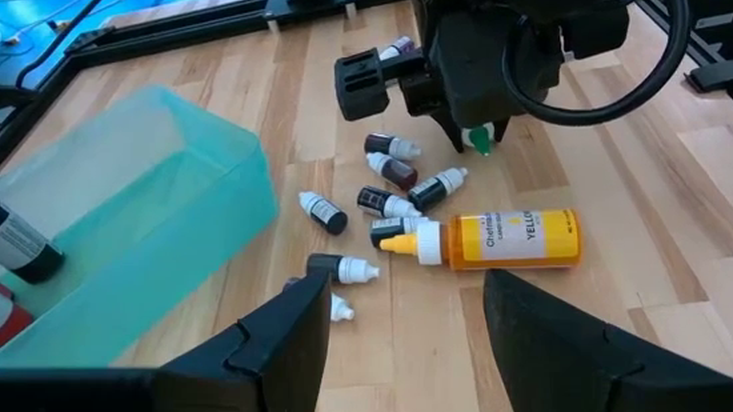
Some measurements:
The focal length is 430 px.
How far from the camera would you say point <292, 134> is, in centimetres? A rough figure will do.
Around 42 centimetres.
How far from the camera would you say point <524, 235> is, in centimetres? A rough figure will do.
Around 25 centimetres.
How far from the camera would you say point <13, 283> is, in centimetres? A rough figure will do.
Around 35 centimetres.
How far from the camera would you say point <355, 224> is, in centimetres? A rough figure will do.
Around 32 centimetres.
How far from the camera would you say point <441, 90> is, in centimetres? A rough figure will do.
Around 28 centimetres.
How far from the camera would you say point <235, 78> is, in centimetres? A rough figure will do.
Around 52 centimetres.
